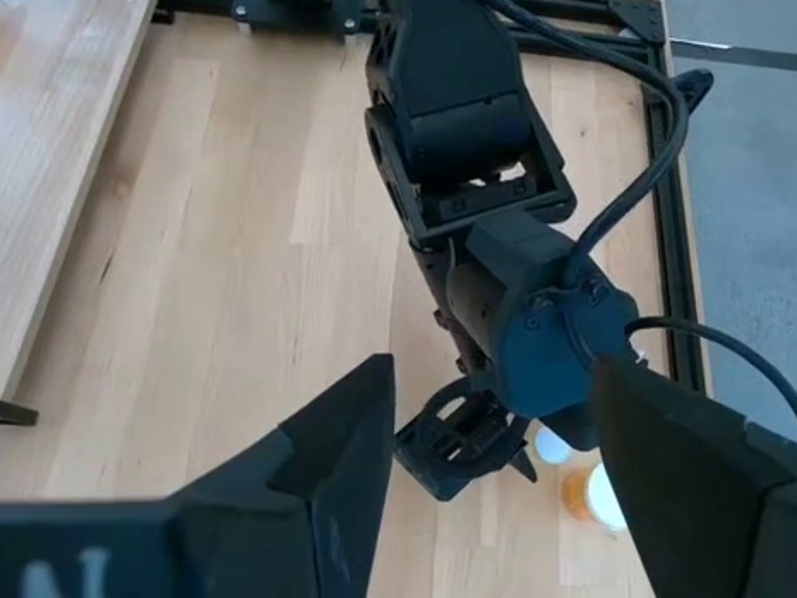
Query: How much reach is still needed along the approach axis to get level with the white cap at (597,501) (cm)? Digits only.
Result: 20.0
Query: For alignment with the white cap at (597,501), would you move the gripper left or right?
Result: right
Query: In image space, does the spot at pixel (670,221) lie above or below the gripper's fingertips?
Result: above
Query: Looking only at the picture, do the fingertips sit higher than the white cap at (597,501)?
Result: yes
